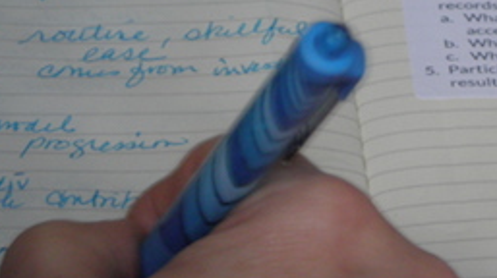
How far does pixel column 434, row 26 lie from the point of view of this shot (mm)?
Approximately 434 mm.
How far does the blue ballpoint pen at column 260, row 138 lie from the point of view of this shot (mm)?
Approximately 329 mm.
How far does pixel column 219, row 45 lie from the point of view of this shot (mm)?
Approximately 427 mm.
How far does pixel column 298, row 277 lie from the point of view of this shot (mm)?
Approximately 340 mm.
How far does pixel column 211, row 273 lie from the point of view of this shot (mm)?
Approximately 337 mm.
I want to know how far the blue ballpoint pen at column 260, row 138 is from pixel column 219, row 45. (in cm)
Straight line: 10.1 cm.
